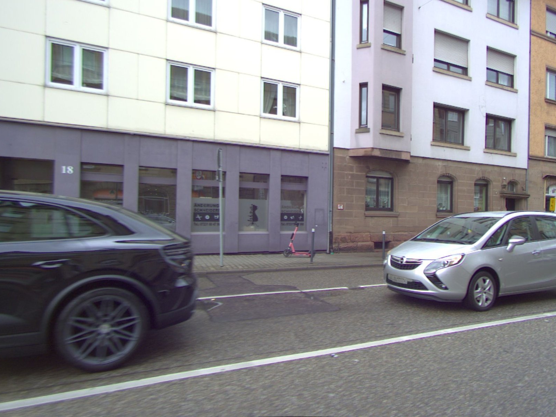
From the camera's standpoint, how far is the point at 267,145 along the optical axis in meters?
12.4

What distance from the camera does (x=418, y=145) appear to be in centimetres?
1513

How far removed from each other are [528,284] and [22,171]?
43.0ft

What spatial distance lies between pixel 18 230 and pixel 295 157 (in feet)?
32.1

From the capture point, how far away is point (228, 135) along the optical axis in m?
11.9

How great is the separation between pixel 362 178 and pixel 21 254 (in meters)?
12.5

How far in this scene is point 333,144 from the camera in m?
13.5

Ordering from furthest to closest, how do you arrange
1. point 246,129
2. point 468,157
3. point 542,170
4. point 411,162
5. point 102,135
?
point 542,170, point 468,157, point 411,162, point 246,129, point 102,135

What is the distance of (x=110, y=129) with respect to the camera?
34.9ft

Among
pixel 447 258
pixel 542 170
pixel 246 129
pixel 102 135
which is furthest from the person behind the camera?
pixel 542 170

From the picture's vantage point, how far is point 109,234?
11.6 ft

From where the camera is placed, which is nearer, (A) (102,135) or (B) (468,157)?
(A) (102,135)

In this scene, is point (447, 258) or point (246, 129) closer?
point (447, 258)

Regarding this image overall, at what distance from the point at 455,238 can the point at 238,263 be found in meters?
6.10

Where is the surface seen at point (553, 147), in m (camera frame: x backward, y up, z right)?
(-19.33, 3.47, 16.32)

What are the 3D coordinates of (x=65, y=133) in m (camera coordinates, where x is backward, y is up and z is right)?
(-10.23, 2.06, -6.07)

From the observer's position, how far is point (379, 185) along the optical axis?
49.7ft

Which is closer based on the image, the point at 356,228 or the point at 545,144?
the point at 356,228

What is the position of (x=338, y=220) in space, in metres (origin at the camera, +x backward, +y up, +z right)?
(-13.64, -0.46, 2.47)

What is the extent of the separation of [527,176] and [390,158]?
9.68 metres

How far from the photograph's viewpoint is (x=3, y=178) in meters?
10.4

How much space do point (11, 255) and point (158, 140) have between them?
28.2ft

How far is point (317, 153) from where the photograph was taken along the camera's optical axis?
43.1ft
